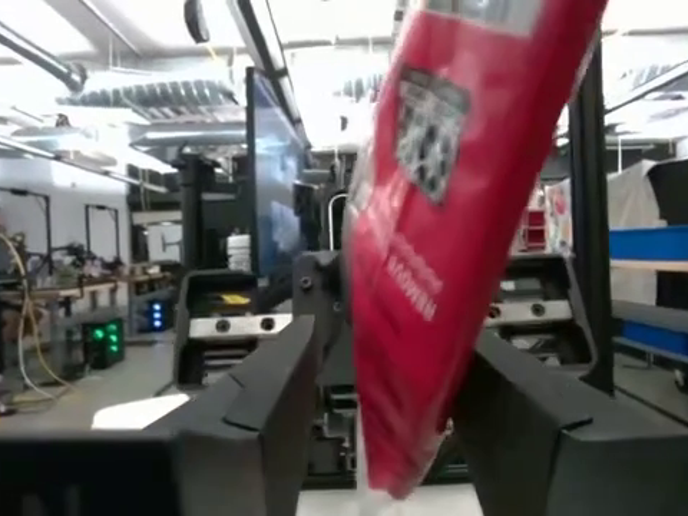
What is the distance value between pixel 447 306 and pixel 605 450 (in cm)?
3.0

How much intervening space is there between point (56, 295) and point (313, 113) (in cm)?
311.5

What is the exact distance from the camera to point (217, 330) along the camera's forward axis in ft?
0.675

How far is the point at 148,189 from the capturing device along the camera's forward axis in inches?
219.11

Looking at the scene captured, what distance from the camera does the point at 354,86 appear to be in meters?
4.387

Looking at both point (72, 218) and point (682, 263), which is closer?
point (682, 263)

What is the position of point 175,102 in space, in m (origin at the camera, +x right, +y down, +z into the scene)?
(-1.645, -1.518, 4.507)

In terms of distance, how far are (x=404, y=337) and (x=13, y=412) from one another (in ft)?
14.280

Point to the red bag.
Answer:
(463, 245)

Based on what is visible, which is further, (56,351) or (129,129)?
(129,129)

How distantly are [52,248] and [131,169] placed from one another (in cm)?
127.9

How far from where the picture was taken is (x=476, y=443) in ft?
0.284

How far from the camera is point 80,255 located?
199.90 inches

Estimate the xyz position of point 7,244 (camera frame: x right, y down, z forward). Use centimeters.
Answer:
(-296.9, -12.1, 402.4)

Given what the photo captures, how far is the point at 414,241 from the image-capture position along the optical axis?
8.0 cm

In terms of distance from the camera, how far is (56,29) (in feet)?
12.595

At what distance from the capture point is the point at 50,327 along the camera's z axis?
4.537 meters

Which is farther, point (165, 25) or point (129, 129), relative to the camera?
point (129, 129)
